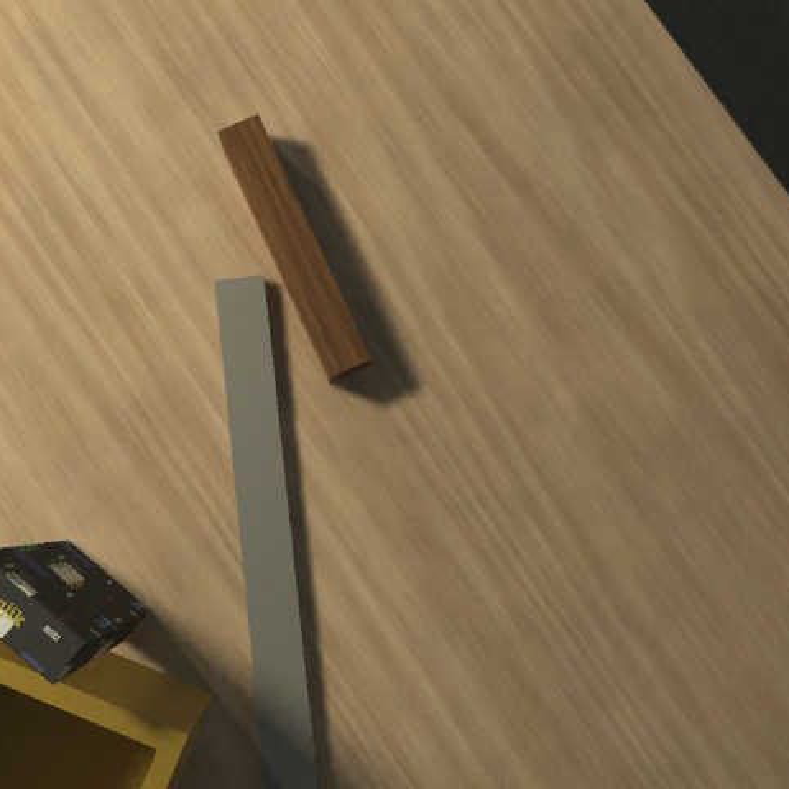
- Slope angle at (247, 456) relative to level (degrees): 0
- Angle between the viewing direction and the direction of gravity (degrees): 7
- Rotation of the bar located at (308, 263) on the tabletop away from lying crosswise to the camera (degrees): 65
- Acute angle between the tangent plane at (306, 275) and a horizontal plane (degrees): 0
